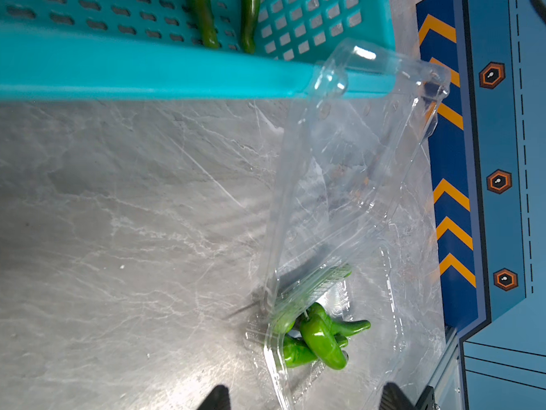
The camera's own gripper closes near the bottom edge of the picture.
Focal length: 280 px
Q1. By how much, and which way, is the teal basket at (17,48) off to the side of the gripper?
A1. 57 mm left

Q2. how far do I still have to push forward to be even with the pepper at (211,31)
A2. ~178 mm

Q3. Need the left-right offset of the pepper at (211,31) wrt the fingertips.
A3. 69 mm left

Q4. How far is the pepper at (211,31) from the tool's pointing line, up or down, in the wrist camera image?
A4. 125 mm up

